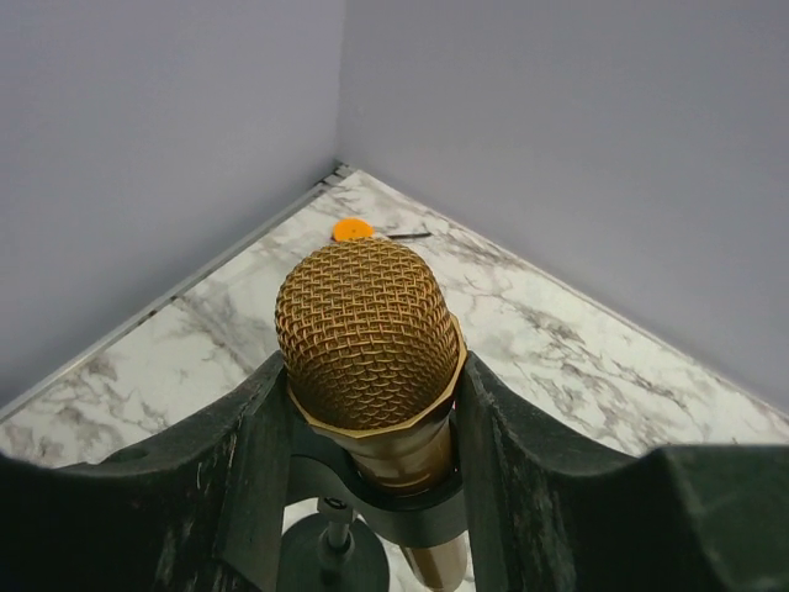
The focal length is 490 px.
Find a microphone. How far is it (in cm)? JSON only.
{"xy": [367, 332], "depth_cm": 10.4}
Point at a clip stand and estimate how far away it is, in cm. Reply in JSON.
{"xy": [329, 551], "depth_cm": 42.3}
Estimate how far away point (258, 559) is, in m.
0.093
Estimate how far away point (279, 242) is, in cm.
67.1
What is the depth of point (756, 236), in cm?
53.0
